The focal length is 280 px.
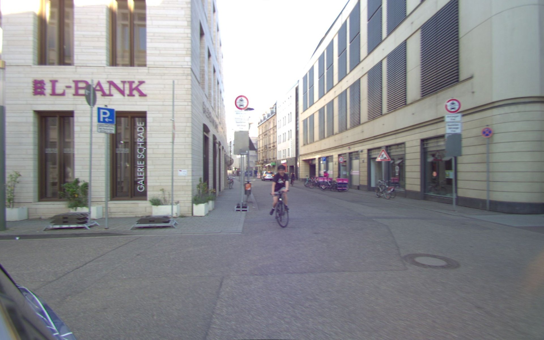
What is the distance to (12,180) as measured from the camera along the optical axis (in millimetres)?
9363

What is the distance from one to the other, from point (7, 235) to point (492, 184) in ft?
53.4

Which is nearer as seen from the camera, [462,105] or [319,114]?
[462,105]

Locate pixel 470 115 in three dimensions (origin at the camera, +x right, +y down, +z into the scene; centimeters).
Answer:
(899, -232, 1253)

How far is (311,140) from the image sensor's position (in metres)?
42.1

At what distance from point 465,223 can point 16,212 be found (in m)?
13.8

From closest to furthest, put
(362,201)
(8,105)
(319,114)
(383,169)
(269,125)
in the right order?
(8,105) → (362,201) → (383,169) → (319,114) → (269,125)

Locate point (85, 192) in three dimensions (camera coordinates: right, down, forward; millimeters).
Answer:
(-6032, 746, 9330)

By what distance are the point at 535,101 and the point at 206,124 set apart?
1301 centimetres

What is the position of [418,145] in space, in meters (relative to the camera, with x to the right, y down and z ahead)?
(8.82, -1.34, 16.49)

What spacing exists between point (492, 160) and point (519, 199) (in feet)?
5.57

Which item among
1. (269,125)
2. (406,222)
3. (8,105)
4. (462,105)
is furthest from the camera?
(269,125)

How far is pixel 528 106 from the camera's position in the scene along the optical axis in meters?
10.5

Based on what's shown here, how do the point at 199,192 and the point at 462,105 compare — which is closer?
the point at 199,192

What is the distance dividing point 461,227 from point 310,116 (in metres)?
35.6

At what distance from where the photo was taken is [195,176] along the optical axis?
10.4 m

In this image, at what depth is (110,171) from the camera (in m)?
9.82

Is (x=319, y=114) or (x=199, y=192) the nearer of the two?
(x=199, y=192)

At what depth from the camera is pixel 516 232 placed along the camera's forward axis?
22.4ft

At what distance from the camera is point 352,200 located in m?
16.4

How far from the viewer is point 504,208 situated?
10948 millimetres

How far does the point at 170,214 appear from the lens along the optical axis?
9.26 m

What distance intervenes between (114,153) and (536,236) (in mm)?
12217
